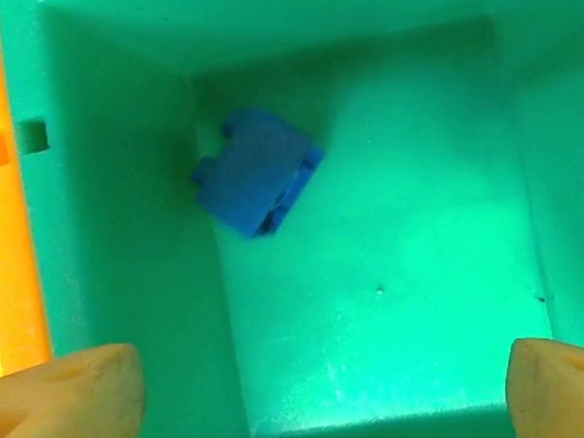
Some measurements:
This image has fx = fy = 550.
Prompt: Is a left pan the correct fix for the green bin at (x=456, y=18) being off-centre?
Response: No

Prompt: If this photo were flipped top to bottom, which half would the part of the green bin at (x=456, y=18) appear in, right or left?
Response: Right

